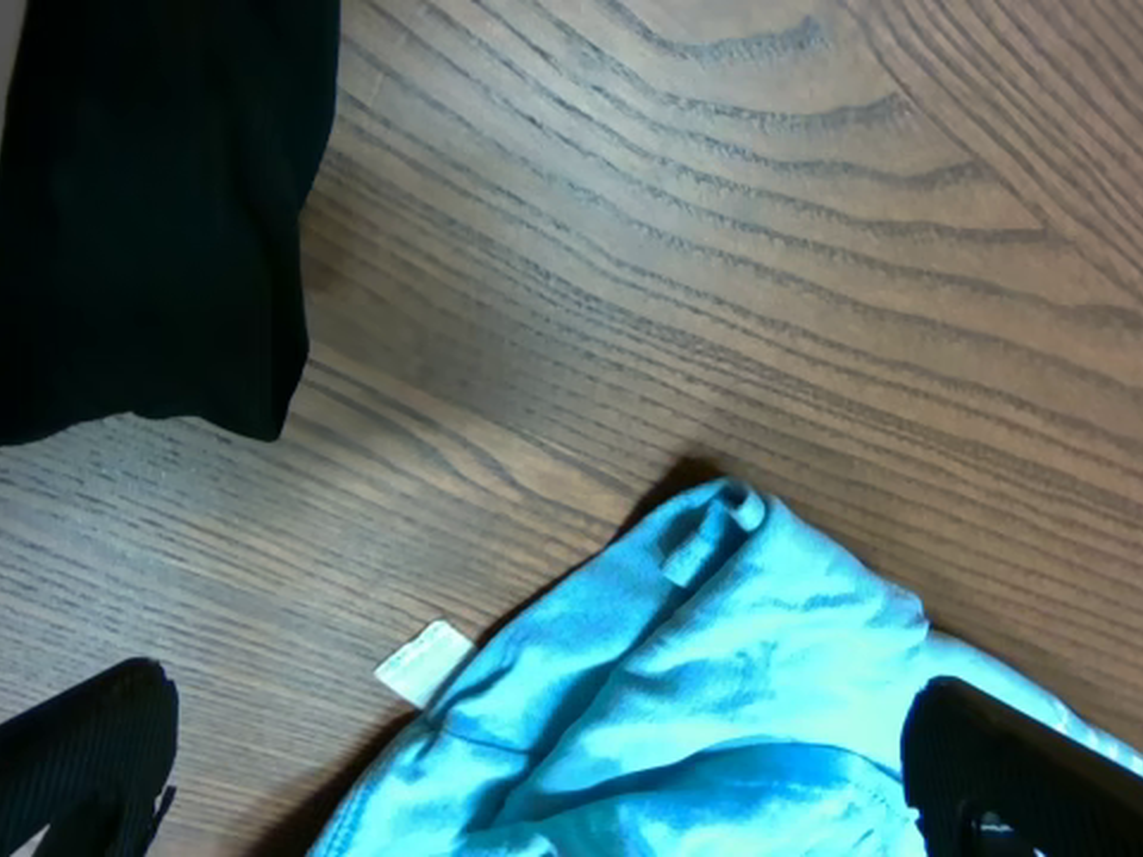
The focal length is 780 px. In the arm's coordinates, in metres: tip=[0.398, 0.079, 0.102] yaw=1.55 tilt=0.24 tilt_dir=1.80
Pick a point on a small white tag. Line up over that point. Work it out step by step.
Small white tag: pixel (429, 658)
Where the gripper would land: (441, 397)
Error right in the picture ~ -0.006 m
Error up in the picture ~ -0.080 m
Picture right, in the arm's axes = (cos(yaw), sin(yaw)) = (cos(1.55), sin(1.55)) = (0.021, 1.000)
Picture up, in the arm's axes = (-sin(yaw), cos(yaw)) = (-1.000, 0.021)
Move = error right * picture right + error up * picture up = -0.006 * (0.021, 1.000) + (-0.080) * (-1.000, 0.021) = (0.080, -0.008) m
Goal = tip + move = (0.398, 0.079) + (0.080, -0.008) = (0.478, 0.071) m
Distance to move = sqrt(0.080**2 + (-0.008)**2) = 0.080 m
Lined up before the move (within 0.02 m)? 0.080 >= 0.02, so no
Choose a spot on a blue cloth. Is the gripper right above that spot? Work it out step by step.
Blue cloth: pixel (667, 722)
Where the gripper would land: (441, 397)
Error right in the picture ~ 0.056 m
Error up in the picture ~ -0.091 m
Picture right, in the arm's axes = (cos(yaw), sin(yaw)) = (cos(1.55), sin(1.55)) = (0.021, 1.000)
Picture up, in the arm's axes = (-sin(yaw), cos(yaw)) = (-1.000, 0.021)
Move = error right * picture right + error up * picture up = 0.056 * (0.021, 1.000) + (-0.091) * (-1.000, 0.021) = (0.092, 0.054) m
Goal = tip + move = (0.398, 0.079) + (0.092, 0.054) = (0.490, 0.133) m
Distance to move = sqrt(0.092**2 + 0.054**2) = 0.107 m
Lined up (within 0.02 m)? 0.107 >= 0.02, so no
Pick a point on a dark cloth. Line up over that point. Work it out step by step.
Dark cloth: pixel (170, 91)
Where the gripper would land: (441, 397)
Error right in the picture ~ -0.039 m
Error up in the picture ~ 0.069 m
Picture right, in the arm's axes = (cos(yaw), sin(yaw)) = (cos(1.55), sin(1.55)) = (0.021, 1.000)
Picture up, in the arm's axes = (-sin(yaw), cos(yaw)) = (-1.000, 0.021)
Move = error right * picture right + error up * picture up = -0.039 * (0.021, 1.000) + 0.069 * (-1.000, 0.021) = (-0.070, -0.038) m
Goal = tip + move = (0.398, 0.079) + (-0.070, -0.038) = (0.328, 0.041) m
Distance to move = sqrt((-0.070)**2 + (-0.038)**2) = 0.080 m
Lined up before the move (within 0.02 m)? 0.080 >= 0.02, so no
